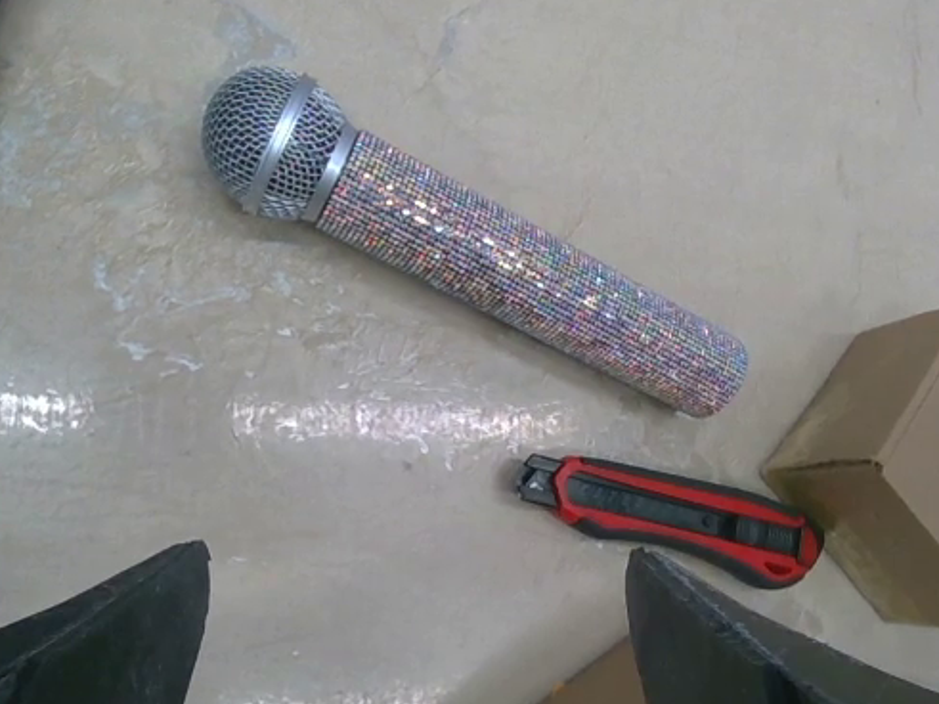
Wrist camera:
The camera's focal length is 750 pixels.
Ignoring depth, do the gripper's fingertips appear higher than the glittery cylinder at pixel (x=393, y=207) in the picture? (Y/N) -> N.
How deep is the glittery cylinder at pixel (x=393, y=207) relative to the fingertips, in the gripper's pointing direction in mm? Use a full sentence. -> Projected onto the approach axis, the distance from the fingertips to the glittery cylinder at pixel (x=393, y=207) comes to 157 millimetres.
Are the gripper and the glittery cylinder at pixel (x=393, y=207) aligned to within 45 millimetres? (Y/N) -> Y
